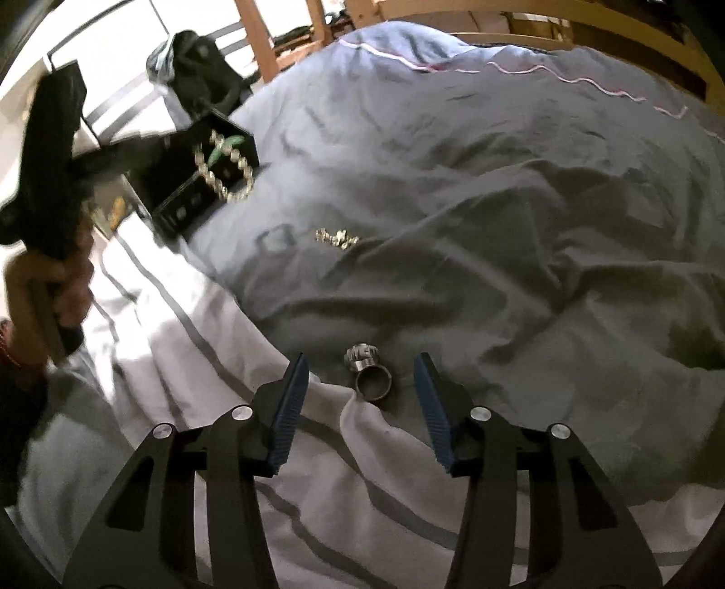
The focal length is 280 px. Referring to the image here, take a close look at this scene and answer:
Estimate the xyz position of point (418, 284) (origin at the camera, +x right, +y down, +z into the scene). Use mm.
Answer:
(32, -5, 157)

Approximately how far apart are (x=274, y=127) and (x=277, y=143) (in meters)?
0.048

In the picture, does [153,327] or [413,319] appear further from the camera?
[153,327]

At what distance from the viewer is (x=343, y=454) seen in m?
0.131

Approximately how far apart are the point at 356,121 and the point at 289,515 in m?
0.392

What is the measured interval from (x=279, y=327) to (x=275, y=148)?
0.962ft

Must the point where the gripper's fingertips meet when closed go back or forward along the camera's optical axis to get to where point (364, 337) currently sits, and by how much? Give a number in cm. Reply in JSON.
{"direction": "forward", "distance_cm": 3.3}

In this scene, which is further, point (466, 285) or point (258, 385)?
point (258, 385)

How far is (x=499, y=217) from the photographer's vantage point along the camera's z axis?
5.80 inches

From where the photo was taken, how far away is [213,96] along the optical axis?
3.464ft

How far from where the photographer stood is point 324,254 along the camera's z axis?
211mm

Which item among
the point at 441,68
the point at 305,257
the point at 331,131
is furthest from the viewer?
the point at 441,68

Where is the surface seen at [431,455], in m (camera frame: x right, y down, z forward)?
(0.031, 0.074, 0.110)

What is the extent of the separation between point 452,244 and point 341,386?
0.335 feet

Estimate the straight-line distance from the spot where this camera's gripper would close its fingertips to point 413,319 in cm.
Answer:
4.2

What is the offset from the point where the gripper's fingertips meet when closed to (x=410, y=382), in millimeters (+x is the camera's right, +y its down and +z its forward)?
(23, 10, 10)

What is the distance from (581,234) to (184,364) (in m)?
0.307

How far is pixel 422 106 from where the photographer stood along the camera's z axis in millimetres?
282

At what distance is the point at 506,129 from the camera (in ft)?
0.672

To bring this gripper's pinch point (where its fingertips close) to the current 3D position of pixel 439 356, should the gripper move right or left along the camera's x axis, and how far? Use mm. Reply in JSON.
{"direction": "right", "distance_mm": 37}

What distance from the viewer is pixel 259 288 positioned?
211 millimetres

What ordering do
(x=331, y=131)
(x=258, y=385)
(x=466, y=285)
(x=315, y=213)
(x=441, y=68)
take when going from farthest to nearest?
(x=441, y=68), (x=331, y=131), (x=315, y=213), (x=258, y=385), (x=466, y=285)

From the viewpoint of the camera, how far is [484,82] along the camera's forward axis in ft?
0.912

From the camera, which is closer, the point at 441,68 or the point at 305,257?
the point at 305,257

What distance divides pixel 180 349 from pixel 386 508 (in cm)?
19.9

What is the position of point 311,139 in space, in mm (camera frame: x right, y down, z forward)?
(-66, -199, 319)

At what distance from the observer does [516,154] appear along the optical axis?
0.193 m
